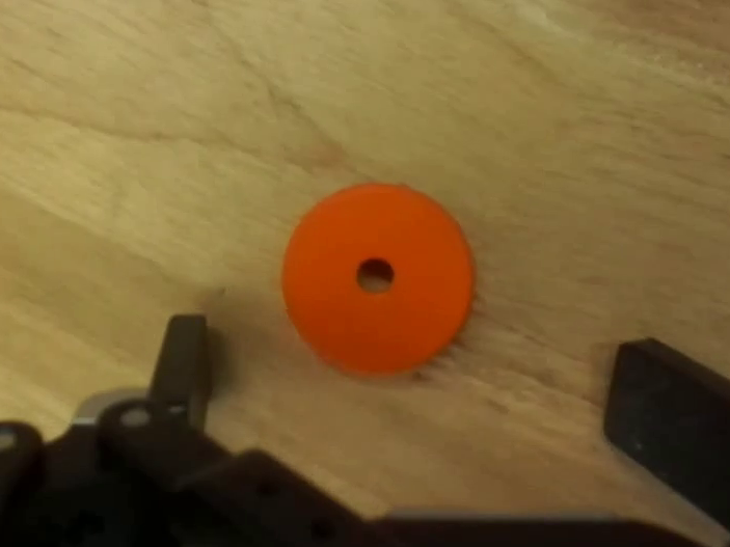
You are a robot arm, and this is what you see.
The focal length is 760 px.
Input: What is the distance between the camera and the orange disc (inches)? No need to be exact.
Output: Around 6 inches.
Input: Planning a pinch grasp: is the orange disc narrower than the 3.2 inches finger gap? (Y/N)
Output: Y.
